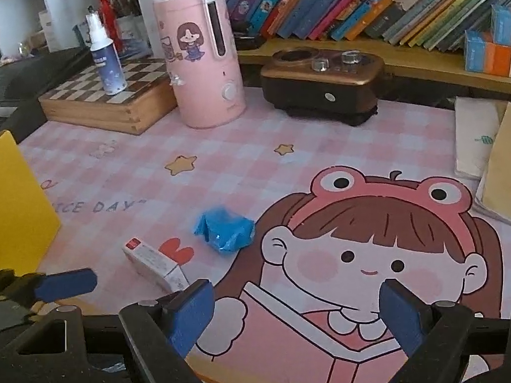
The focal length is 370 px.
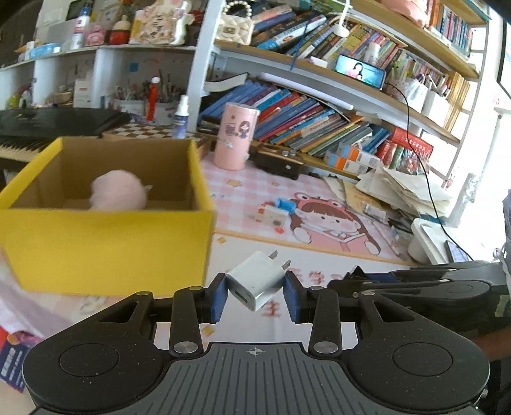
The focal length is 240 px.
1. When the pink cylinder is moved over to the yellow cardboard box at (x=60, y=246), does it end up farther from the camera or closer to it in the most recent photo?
Closer
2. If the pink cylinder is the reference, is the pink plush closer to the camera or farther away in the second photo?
Closer
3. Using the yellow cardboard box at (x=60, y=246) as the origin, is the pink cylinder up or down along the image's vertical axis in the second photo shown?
Up
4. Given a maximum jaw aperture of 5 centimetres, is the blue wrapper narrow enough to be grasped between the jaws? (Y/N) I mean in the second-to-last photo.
Y
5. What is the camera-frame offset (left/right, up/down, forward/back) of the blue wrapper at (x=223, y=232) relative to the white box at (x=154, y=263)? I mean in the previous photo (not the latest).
Right by 4.4 centimetres, then up by 2.0 centimetres, then forward by 2.7 centimetres
